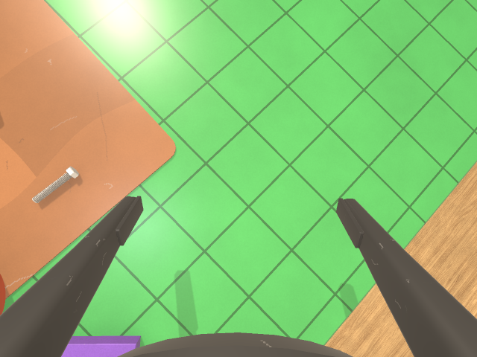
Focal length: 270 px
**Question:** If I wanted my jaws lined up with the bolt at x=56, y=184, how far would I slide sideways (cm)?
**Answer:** 10.2 cm left.

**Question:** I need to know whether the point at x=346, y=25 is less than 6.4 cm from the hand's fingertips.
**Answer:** No.

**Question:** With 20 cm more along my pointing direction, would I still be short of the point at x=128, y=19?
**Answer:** No.

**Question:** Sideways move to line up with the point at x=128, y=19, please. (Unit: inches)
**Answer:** 2.8 in left.

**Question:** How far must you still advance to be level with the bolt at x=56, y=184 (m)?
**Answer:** About 0.031 m.

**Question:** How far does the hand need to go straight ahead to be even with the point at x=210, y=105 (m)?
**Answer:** About 0.074 m.

